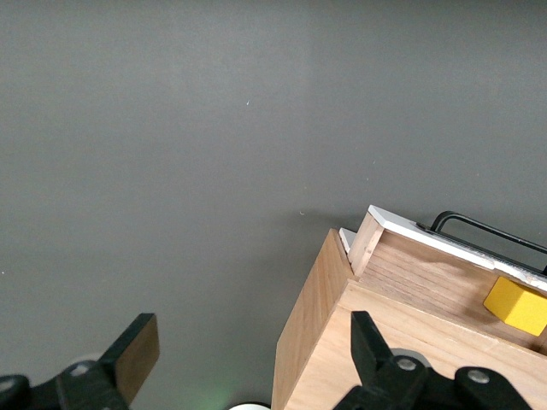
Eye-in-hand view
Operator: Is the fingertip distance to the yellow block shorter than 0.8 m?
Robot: Yes.
